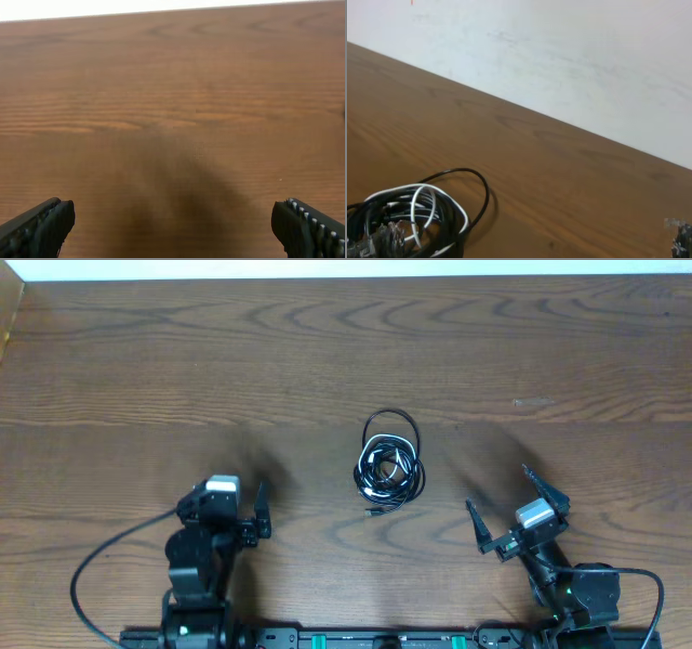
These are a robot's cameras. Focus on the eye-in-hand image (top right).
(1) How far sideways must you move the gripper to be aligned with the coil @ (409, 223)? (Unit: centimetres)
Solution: Around 13.5 centimetres to the left.
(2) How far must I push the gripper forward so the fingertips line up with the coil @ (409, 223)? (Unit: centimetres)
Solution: That'd be 17.3 centimetres.
